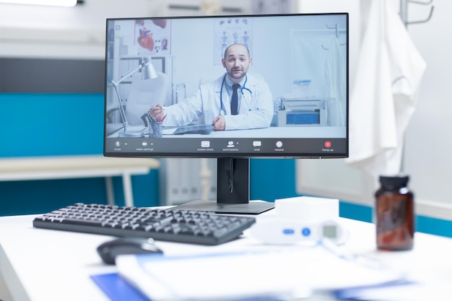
[request] How far do you reckon the black keyboard seen at (146, 223) is from the amber pill bottle seen at (394, 214)?
Options: 0.23 metres | 0.47 metres
[reply] 0.47 metres
[request] Would you say the amber pill bottle is wider than 0.14 metres?
Options: Yes | No
[reply] No
[request] Do you know how wide the computer monitor is?
Options: 1.97 metres | 3.76 metres | 0.54 metres | 1.03 metres
[reply] 0.54 metres
[request] How long is the black computer mouse physically?
Options: 0.10 metres | 0.16 metres
[reply] 0.10 metres
